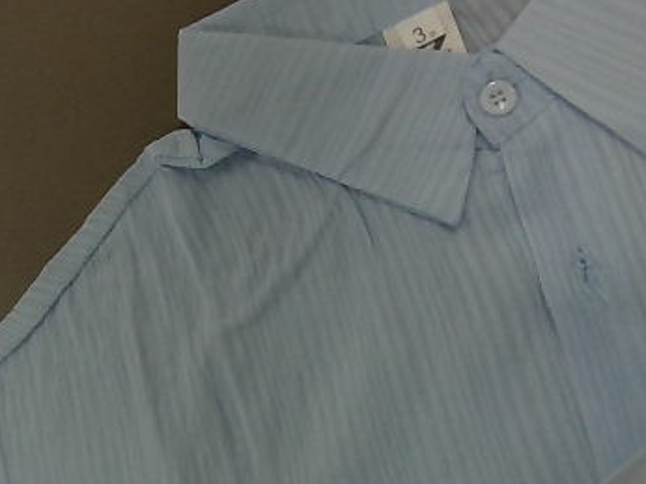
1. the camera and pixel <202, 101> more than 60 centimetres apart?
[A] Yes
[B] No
B
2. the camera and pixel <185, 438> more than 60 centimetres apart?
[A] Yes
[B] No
B
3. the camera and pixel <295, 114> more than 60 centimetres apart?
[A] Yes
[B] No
B
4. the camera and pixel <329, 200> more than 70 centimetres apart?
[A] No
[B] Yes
A
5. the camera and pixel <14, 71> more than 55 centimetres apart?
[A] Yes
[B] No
B
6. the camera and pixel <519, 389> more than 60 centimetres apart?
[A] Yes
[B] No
B
